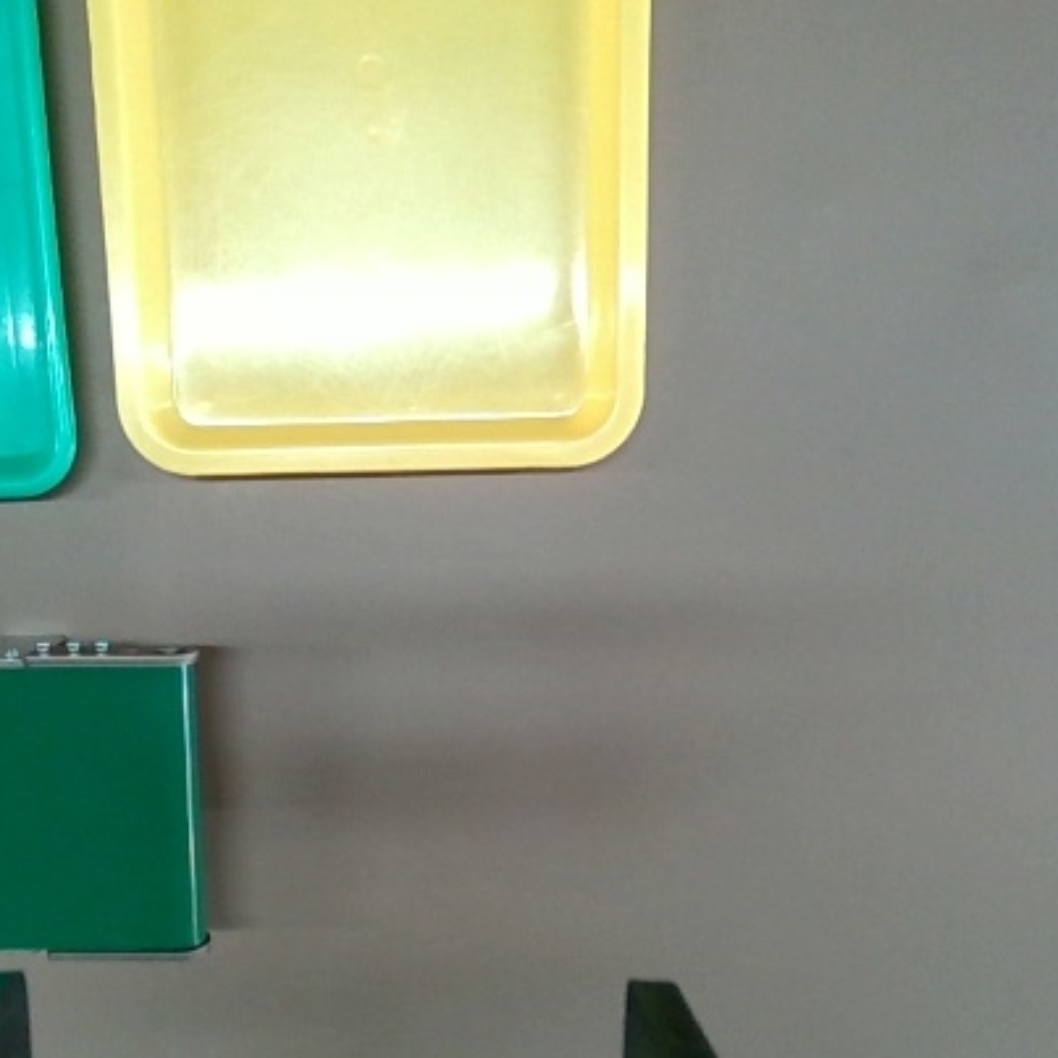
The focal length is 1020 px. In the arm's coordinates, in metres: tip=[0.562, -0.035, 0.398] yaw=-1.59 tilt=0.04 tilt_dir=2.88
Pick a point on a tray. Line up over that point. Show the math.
Tray: pixel (376, 203)
Going straight down, the gripper lands at: (383, 630)
Error right in the picture ≈ 0.001 m
Error up in the picture ≈ 0.220 m
Picture right, in the arm's axes = (cos(yaw), sin(yaw)) = (cos(-1.59), sin(-1.59)) = (-0.019, -1.000)
Picture up, in the arm's axes = (-sin(yaw), cos(yaw)) = (1.000, -0.019)
Move = error right * picture right + error up * picture up = 0.001 * (-0.019, -1.000) + 0.220 * (1.000, -0.019) = (0.220, -0.005) m
Goal = tip + move = (0.562, -0.035) + (0.220, -0.005) = (0.782, -0.040) m
Length of the move = sqrt(0.220^2 + (-0.005)^2) = 0.220 m
Lined up before the move (within 0.02 m)? 0.220 >= 0.02, so no
